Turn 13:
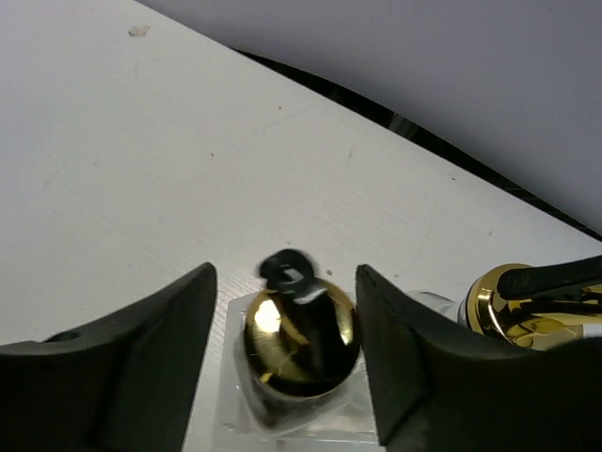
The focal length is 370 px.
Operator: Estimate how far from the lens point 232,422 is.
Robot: approximately 330 millimeters
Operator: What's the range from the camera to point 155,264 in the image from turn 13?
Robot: approximately 394 millimeters
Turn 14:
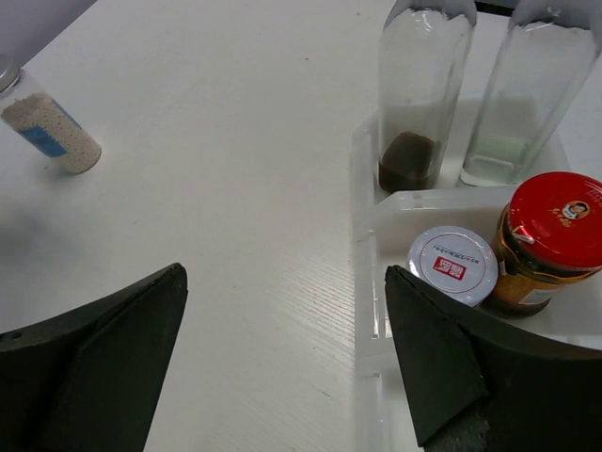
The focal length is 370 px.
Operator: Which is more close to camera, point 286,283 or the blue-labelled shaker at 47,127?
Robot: point 286,283
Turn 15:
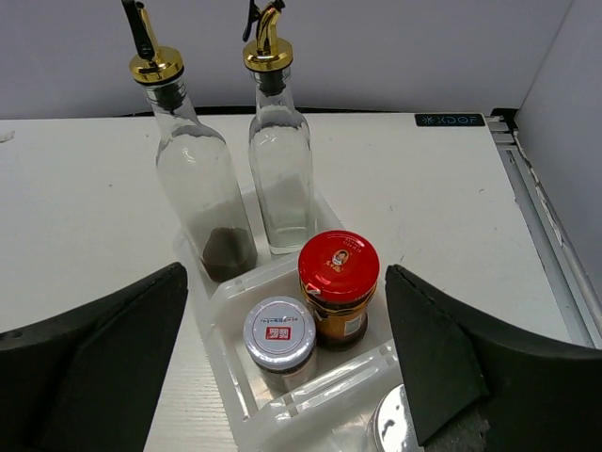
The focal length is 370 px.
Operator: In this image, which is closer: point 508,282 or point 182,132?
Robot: point 182,132
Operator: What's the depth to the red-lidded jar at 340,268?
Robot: approximately 292 millimeters
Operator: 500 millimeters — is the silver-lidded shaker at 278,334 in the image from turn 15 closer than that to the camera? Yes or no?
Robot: yes
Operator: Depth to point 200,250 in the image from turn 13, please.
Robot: approximately 403 millimeters
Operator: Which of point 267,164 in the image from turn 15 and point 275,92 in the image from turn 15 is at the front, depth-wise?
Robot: point 275,92 in the image from turn 15
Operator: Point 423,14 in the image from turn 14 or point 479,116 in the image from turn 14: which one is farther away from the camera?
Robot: point 479,116 in the image from turn 14
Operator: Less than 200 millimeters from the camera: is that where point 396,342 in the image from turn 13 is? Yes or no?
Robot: yes
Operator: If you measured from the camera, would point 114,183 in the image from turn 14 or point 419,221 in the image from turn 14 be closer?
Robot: point 419,221 in the image from turn 14
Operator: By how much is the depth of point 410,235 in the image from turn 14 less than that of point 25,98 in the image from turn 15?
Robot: 336 millimeters
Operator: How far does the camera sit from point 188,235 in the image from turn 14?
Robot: approximately 427 millimeters
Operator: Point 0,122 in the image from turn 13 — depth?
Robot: approximately 466 millimeters
